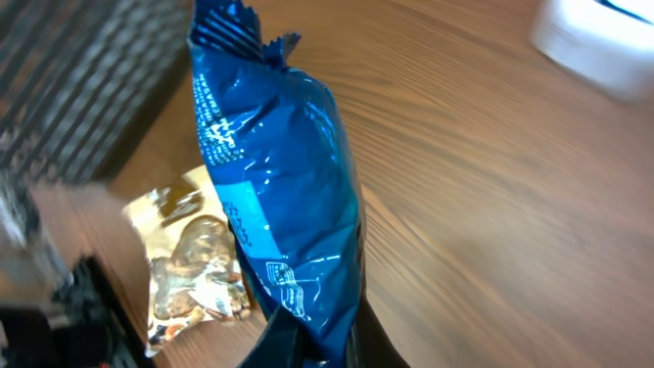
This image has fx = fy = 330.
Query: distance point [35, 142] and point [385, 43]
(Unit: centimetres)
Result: About 48 centimetres, straight-line.
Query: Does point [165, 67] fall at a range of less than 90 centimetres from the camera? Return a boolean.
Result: True
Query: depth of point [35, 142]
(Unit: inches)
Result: Estimated at 17 inches.
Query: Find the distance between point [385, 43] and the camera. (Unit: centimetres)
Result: Somewhere near 42 centimetres.
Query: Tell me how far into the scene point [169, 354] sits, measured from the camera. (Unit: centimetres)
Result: Estimated at 44 centimetres.
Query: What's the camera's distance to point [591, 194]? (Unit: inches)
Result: About 12 inches from the camera.
